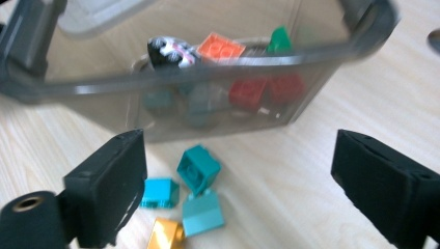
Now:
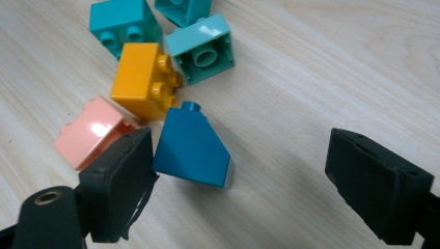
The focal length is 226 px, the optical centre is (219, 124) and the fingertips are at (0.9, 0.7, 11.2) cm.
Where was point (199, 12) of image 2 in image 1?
[206, 187]
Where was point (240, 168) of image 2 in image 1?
out of view
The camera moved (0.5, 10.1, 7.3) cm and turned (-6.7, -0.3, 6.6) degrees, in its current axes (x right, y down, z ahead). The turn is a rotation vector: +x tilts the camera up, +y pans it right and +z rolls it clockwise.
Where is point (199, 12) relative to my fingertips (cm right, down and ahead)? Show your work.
In image 1: (206, 187)
Lens distortion: small
Corrected for the turn = (206, 187) rotated by (6.7, 0.3, -6.6) degrees = (213, 160)
Shift in y = 160 - 12 = 148 px
Pixels from centre = 160 - 124 = 36 px
Depth = (focal length * move down - pixels from centre * move ahead) / shift = (226 * 10.1 - 36 * 7.3) / 148 = (2282.6 - 262.8) / 148 = 2019.8 / 148 = 13.6 cm
Right of the camera = (x - centre x) * depth / focal length = (199 - 219) * 13.6 / 226 = -1.2 cm
Down from the camera = (y - centre y) * depth / focal length = (12 - 124) * 13.6 / 226 = -6.7 cm
Offset = (right, down, depth) - fingertips = (-1.2, -6.7, 13.6) - (0.9, 0.7, 11.2) = (-2.1, -7.4, 2.4) cm
Between the fingers? no
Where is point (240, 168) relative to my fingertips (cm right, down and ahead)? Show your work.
In image 1: out of view, so can't triangulate
Estimated depth ~ 11.9 cm
Right of the camera = (x - centre x) * depth / focal length = (240 - 219) * 11.9 / 226 = 1.1 cm
Down from the camera = (y - centre y) * depth / focal length = (168 - 124) * 11.9 / 226 = 2.3 cm
Offset = (right, down, depth) - fingertips = (1.1, 2.3, 11.9) - (0.9, 0.7, 11.2) = (0.2, 1.6, 0.7) cm
Between the fingers? maybe
